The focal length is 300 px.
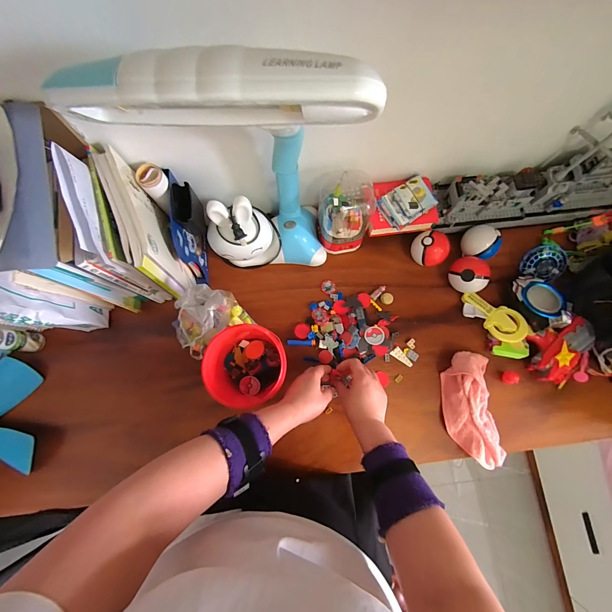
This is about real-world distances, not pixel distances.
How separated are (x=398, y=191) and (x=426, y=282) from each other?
0.670 ft

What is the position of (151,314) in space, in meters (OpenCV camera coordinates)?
(-0.330, 0.019, 0.633)

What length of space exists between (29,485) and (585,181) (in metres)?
1.195

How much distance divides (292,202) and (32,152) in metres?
0.363

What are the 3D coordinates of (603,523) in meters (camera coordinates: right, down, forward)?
(0.918, 0.672, 0.914)

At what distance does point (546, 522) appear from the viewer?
1.176 m

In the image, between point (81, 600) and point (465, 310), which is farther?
point (465, 310)

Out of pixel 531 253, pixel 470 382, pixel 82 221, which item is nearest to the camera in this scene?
pixel 82 221

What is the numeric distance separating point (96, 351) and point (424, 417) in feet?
2.279

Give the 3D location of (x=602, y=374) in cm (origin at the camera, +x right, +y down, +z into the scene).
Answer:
(58.5, 13.5, 58.5)

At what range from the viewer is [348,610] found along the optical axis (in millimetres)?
214

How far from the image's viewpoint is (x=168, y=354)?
2.039 ft

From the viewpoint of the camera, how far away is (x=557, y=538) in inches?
43.72

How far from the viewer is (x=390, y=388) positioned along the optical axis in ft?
1.969

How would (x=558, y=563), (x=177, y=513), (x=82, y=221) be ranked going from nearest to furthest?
(x=177, y=513) → (x=82, y=221) → (x=558, y=563)

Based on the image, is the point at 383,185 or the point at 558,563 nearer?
the point at 383,185

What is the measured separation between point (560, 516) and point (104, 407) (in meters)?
1.535

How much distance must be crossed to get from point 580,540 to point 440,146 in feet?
4.457

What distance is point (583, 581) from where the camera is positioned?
1.003m

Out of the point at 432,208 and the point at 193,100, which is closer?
the point at 193,100

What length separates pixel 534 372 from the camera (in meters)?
0.597

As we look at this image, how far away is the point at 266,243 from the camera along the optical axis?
0.589m

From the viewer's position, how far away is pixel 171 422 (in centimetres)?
60.1
